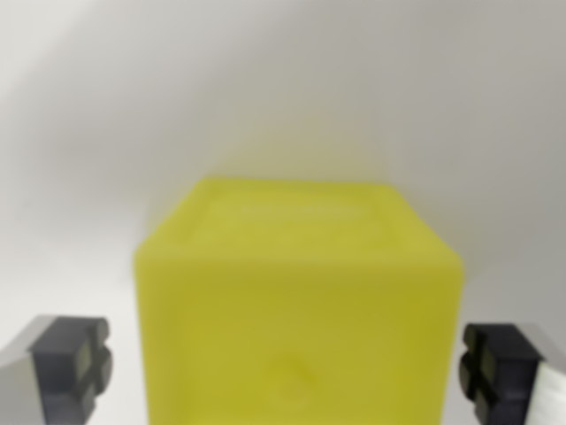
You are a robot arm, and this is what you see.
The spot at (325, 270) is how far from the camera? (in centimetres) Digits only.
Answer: 7.5
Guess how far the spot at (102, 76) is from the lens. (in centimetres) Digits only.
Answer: 11.6
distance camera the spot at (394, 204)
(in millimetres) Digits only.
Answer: 114
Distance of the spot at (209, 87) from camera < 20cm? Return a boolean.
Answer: True
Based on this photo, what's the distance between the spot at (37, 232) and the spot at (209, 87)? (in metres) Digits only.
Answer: 0.065
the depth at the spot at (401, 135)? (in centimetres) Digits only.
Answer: 12.1
